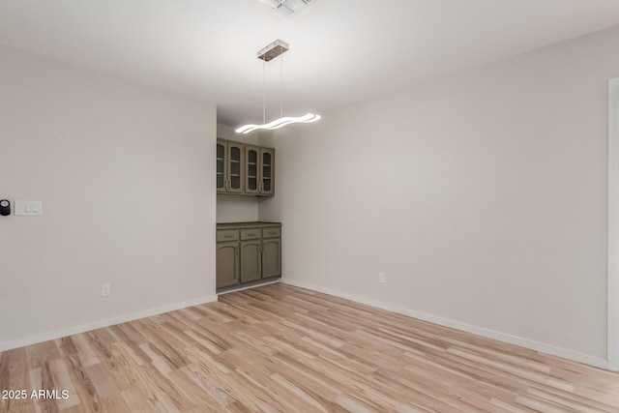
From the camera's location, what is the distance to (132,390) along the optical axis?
2.05 metres

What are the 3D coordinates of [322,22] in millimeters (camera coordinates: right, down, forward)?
(100, -1407, 2318)

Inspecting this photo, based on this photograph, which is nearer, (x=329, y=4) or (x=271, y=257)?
(x=329, y=4)

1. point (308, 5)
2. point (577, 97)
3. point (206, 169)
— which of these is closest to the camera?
point (308, 5)

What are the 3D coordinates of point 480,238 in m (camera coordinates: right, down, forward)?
(1.69, 0.32, 3.00)

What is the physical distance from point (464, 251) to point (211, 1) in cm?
312

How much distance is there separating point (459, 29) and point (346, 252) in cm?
279

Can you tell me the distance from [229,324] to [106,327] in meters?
1.24

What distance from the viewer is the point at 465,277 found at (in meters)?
3.10

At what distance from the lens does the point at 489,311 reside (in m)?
2.92

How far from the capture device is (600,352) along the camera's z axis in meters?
2.38

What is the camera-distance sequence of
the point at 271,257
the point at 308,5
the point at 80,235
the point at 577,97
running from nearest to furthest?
1. the point at 308,5
2. the point at 577,97
3. the point at 80,235
4. the point at 271,257

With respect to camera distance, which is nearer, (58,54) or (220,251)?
(58,54)

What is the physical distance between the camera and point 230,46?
2.65 m

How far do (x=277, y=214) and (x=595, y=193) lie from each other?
3954mm

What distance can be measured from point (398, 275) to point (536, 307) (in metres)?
1.33

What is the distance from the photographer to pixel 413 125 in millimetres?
3500

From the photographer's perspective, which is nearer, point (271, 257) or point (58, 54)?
point (58, 54)

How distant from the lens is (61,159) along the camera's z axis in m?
2.92

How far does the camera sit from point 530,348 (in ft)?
8.71

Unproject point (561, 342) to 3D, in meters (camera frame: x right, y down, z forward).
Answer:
(2.11, 1.14, 2.54)

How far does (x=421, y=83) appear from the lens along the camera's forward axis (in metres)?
3.43

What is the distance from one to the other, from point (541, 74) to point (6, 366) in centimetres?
500
